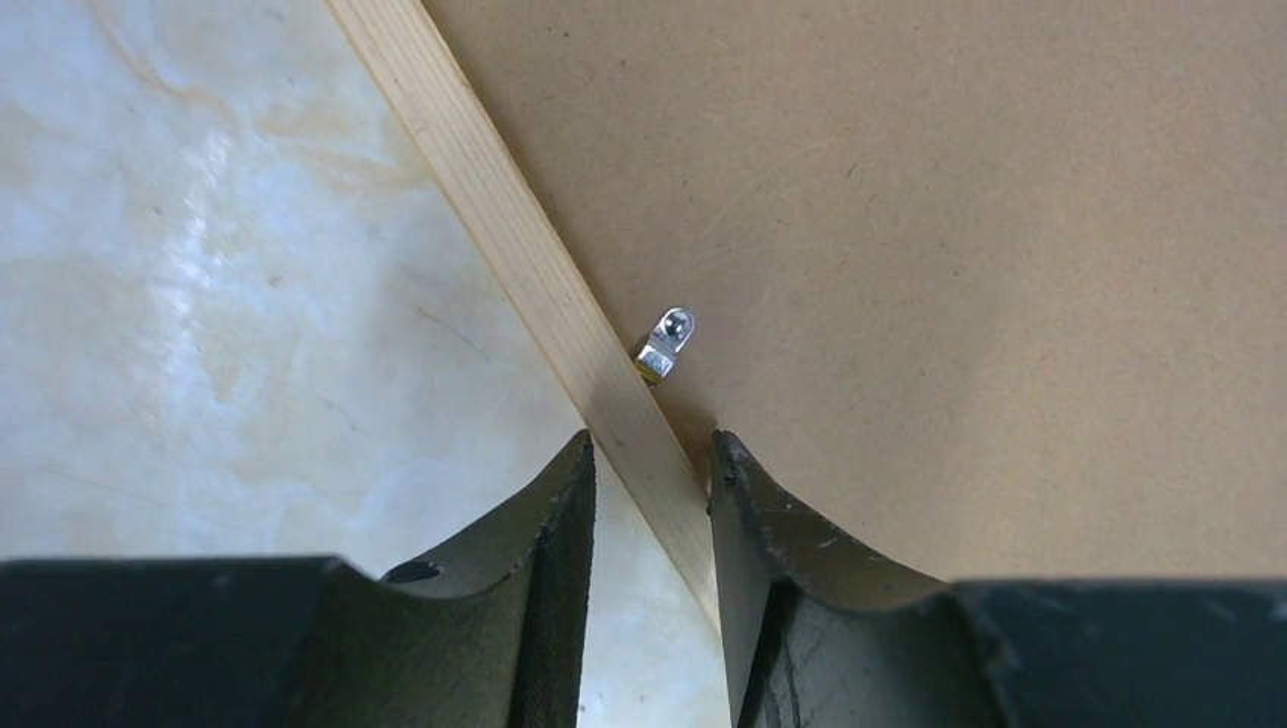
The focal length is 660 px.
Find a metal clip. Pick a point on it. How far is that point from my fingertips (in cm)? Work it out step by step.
Where the fingertips would meet: pixel (654, 449), depth: about 14.9 cm
Metal clip: pixel (665, 342), depth: about 15.7 cm
Ahead = object depth - fingertip depth = 15.7 - 14.9 = 0.8 cm
Right of the fingertips: about 0.3 cm
Down from the fingertips: about -2.5 cm
Distance = sqrt(ahead^2 + right^2 + down^2) = sqrt(0.8^2 + 0.3^2 + (-2.5)^2) = 2.6 cm
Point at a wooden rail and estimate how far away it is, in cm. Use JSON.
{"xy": [501, 213], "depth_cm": 13.9}
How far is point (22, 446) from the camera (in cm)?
13.2
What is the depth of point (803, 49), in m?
0.152
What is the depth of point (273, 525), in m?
0.145
